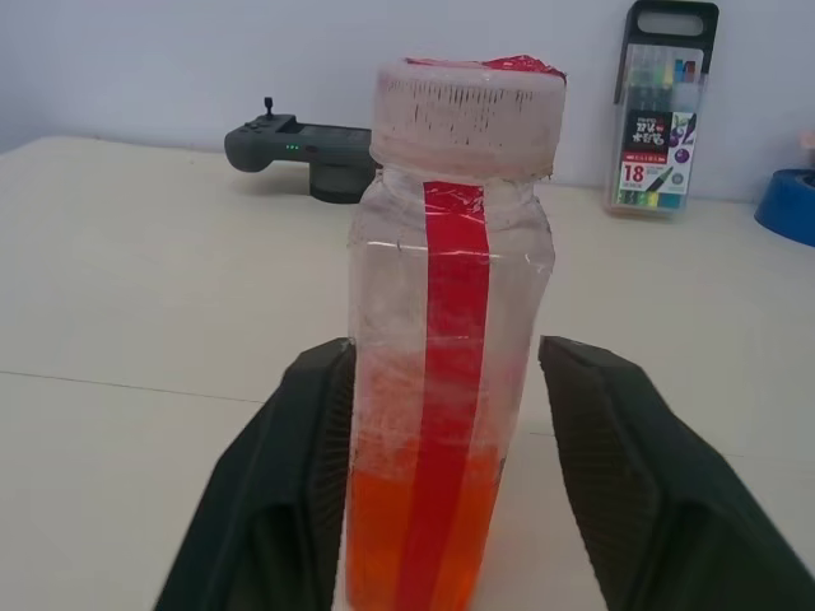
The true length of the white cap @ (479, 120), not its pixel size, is 1.3 in.
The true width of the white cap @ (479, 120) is 0.7 in.
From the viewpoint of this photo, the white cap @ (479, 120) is 3.3 in away.
